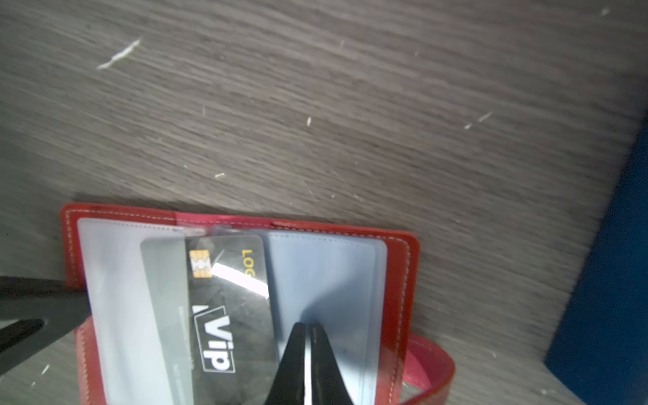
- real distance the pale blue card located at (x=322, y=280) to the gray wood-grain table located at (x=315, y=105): 6.4 centimeters
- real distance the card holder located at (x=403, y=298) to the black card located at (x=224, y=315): 7.5 centimeters
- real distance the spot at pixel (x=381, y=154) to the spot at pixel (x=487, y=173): 3.6 centimeters
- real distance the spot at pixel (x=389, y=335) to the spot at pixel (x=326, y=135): 8.0 centimeters
